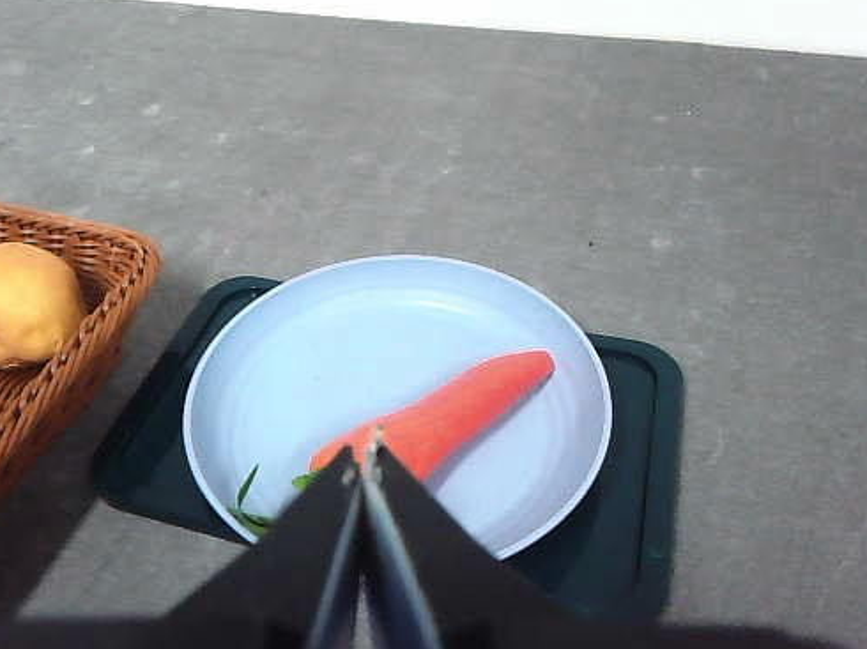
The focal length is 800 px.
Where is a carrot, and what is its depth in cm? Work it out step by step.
Location: (425, 430)
Edges: (423, 398), (451, 453)
Apparent size = √((451 − 423)² + (453 − 398)²) = 62 px
Actual size ≈ 2.7 cm
Depth = focal length × actual size / apparent size = 800 × 2.7 / 62 = 34.8 cm
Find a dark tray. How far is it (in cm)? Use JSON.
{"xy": [602, 563], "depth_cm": 33.0}
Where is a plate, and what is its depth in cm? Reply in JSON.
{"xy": [358, 336], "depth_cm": 42.5}
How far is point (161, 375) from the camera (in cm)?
42.0
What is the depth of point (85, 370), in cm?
37.3
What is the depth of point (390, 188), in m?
0.547
